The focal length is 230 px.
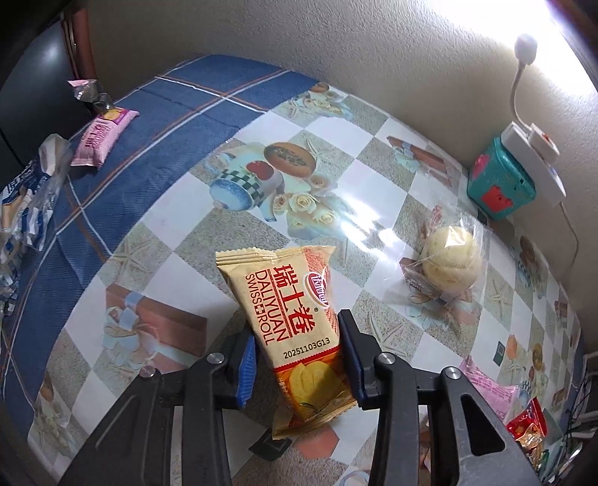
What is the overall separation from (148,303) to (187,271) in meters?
0.039

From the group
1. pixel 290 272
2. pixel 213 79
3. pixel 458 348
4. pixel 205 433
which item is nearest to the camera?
pixel 205 433

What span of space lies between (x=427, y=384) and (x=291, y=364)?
0.181ft

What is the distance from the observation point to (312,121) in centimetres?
23.8

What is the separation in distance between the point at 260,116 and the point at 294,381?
10.35 inches

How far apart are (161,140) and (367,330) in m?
0.277

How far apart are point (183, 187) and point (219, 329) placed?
12.6 cm

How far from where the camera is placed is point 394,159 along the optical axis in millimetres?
237

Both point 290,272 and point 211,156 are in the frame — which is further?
point 211,156

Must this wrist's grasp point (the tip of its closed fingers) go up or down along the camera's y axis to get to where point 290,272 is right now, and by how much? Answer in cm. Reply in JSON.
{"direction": "up", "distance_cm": 2.8}

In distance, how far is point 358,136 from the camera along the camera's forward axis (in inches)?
9.47

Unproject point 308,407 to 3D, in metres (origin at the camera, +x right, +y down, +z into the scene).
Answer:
(0.005, 0.067, 0.087)

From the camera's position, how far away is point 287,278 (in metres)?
0.103

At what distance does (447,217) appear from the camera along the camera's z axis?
167mm

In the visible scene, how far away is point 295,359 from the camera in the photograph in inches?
3.54

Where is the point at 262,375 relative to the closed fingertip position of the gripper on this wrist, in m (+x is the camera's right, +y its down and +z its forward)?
(-0.023, 0.043, 0.005)

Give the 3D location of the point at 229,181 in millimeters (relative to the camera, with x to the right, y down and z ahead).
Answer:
(-60, -67, 188)

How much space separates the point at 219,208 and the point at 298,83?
0.822ft

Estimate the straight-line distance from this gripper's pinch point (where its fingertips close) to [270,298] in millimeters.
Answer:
38

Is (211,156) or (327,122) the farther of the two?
(327,122)

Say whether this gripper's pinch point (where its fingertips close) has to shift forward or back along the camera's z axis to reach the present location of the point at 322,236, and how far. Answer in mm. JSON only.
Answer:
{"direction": "forward", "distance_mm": 50}

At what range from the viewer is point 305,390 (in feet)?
0.288

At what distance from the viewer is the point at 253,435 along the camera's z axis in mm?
117

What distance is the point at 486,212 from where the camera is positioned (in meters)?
0.240

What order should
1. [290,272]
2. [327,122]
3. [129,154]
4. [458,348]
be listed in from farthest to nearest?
1. [327,122]
2. [129,154]
3. [458,348]
4. [290,272]

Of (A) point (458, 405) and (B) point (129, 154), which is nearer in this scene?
(A) point (458, 405)

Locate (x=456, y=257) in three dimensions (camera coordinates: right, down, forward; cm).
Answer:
(12.5, 0.1, 15.0)
